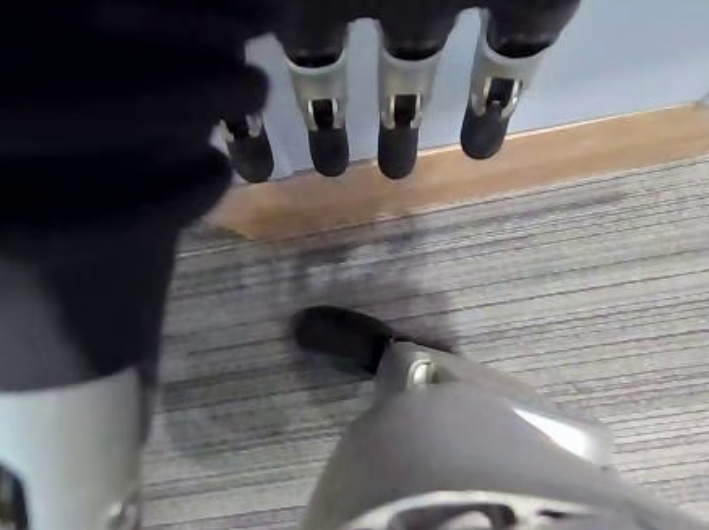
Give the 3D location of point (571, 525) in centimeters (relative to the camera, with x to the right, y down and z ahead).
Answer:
(4.5, 5.4, 10.8)

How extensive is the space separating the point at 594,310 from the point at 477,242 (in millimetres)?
139

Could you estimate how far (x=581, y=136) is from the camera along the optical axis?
424 millimetres

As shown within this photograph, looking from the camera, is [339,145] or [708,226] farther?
[708,226]

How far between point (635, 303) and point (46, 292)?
59.8cm

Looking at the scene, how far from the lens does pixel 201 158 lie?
0.061 m

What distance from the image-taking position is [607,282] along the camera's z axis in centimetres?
55.3

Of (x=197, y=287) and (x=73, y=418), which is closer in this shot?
(x=73, y=418)

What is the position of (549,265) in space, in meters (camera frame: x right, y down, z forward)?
(0.207, 0.000, 0.556)

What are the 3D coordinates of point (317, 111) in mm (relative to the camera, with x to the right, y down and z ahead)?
(-13, -53, 175)

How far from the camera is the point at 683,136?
472 millimetres

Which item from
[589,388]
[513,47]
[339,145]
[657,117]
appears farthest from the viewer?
[589,388]

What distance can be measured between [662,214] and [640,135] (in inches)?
5.85

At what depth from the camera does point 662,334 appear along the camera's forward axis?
0.549m

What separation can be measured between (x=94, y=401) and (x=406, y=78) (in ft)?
0.390

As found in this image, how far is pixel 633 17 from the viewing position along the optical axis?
238mm

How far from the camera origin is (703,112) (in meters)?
0.410

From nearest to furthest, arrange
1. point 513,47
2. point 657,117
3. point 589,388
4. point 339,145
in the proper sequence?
point 513,47
point 339,145
point 657,117
point 589,388

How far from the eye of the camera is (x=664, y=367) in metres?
0.546

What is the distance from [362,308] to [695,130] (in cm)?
34.2

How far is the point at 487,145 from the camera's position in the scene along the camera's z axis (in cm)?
19.2

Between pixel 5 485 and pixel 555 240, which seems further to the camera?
pixel 555 240

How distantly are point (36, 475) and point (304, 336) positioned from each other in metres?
0.498
